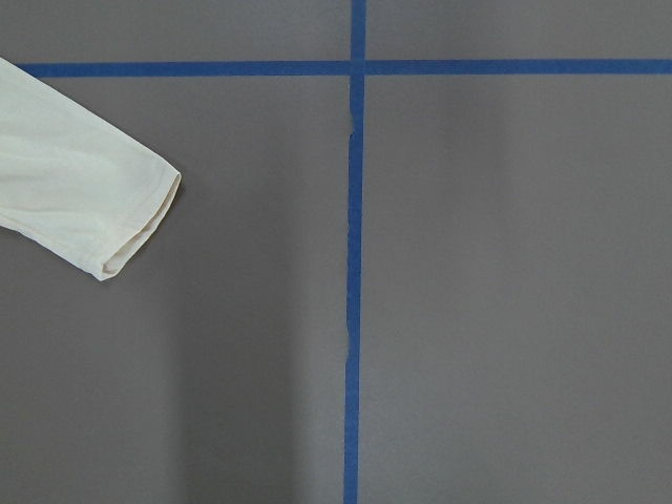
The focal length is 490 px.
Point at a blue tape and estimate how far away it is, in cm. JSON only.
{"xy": [150, 68], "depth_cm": 34.2}
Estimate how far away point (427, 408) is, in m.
0.343
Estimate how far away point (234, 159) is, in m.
0.342
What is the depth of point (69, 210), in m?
0.345
